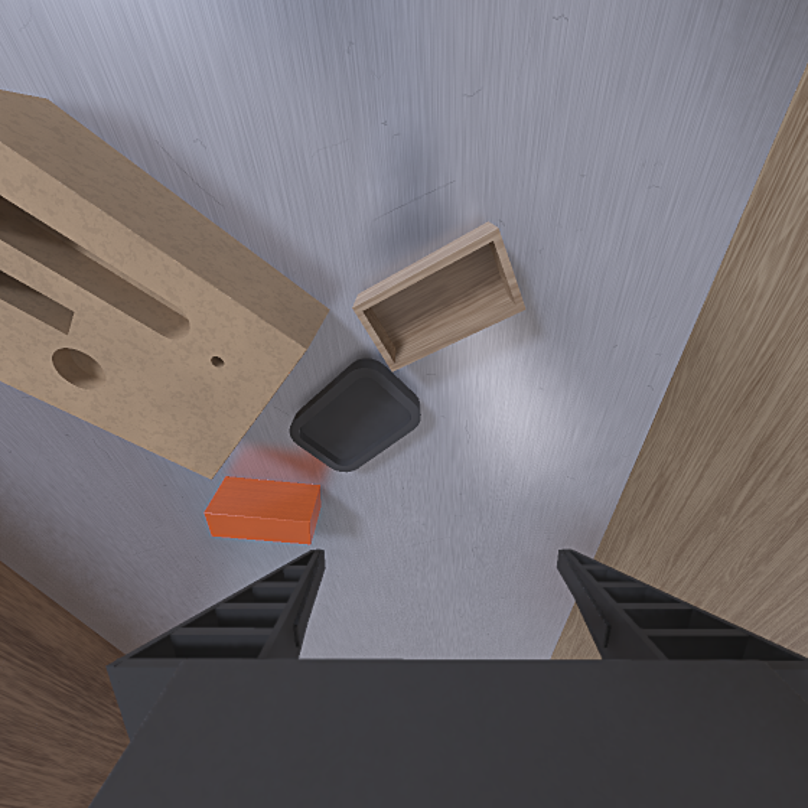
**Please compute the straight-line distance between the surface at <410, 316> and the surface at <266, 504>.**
25.2 cm

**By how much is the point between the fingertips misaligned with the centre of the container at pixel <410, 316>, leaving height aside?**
2.5 cm

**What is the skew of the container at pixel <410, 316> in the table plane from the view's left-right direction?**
28°

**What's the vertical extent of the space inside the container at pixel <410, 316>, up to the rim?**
2.8 cm

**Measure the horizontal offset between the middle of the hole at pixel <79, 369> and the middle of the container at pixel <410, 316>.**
24.1 cm

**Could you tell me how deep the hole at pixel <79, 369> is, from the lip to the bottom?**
1.4 cm

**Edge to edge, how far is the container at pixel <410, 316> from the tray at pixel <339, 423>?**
1.4 cm

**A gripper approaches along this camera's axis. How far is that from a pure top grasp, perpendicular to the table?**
35°

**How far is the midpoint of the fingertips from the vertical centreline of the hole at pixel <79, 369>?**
22.9 cm

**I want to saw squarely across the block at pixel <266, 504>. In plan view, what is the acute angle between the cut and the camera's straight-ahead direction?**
7°

